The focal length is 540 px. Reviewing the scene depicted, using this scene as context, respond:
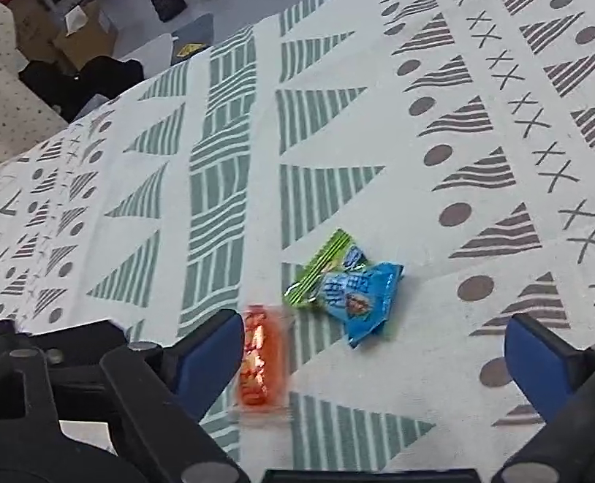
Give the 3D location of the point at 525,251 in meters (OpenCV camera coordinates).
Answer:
(0.113, 0.006, 0.254)

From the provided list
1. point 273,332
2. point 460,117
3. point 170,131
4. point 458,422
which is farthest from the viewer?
point 170,131

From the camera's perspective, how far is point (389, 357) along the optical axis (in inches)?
10.29

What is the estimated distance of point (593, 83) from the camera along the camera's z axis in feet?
0.924

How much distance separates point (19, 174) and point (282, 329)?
511 mm

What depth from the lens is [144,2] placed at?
2198 mm

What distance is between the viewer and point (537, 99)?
301 millimetres

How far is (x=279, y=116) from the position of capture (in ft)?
1.375

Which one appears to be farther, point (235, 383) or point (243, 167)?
point (243, 167)

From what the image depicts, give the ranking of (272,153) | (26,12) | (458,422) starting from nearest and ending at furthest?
1. (458,422)
2. (272,153)
3. (26,12)

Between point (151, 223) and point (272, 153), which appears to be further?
point (151, 223)

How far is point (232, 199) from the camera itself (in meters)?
0.390

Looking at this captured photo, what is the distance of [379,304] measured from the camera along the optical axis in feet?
0.875

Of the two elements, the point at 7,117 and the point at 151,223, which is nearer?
the point at 151,223

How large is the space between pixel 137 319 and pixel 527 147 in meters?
0.278

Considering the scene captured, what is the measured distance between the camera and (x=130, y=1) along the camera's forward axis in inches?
90.89

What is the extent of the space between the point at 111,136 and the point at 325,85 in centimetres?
26.2

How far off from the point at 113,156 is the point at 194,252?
205 mm

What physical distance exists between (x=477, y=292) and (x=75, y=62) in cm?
203.4

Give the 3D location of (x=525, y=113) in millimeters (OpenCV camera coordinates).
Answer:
(135, -76, 300)

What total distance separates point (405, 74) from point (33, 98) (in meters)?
0.836

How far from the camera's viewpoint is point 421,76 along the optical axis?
361mm

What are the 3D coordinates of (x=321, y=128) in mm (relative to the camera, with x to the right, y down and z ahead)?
(17, -80, 384)
